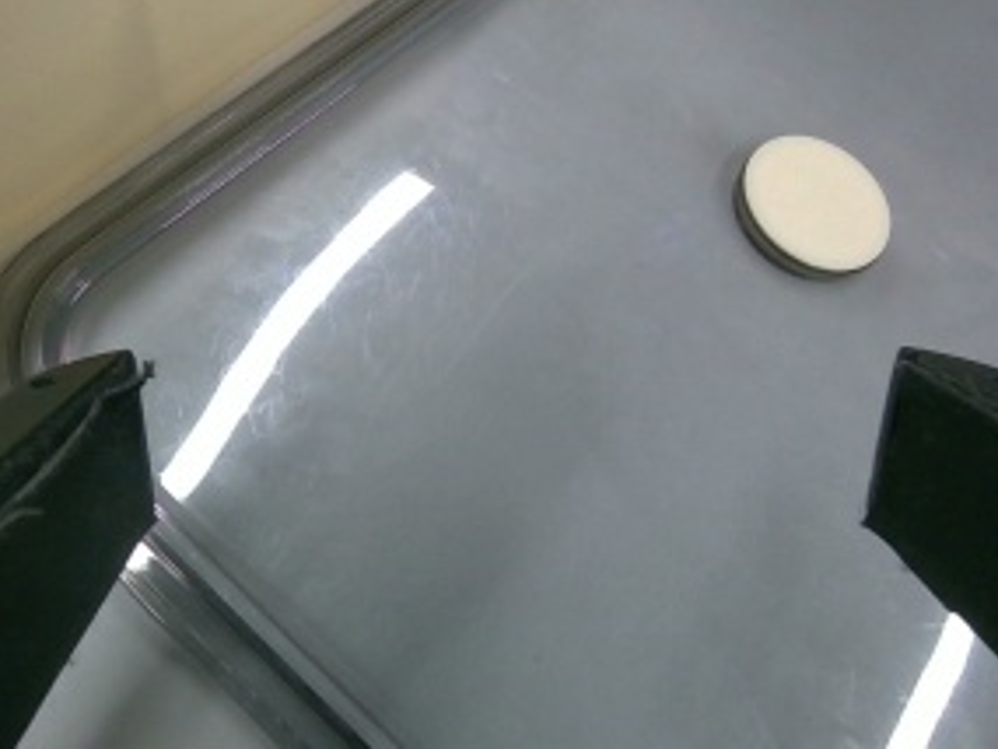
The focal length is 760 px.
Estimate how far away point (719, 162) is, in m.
0.176
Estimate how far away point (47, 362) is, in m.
0.131
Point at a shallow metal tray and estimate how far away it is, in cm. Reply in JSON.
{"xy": [534, 103], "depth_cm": 17.2}
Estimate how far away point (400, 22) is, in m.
0.173
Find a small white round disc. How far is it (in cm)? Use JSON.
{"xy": [814, 204], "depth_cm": 17.0}
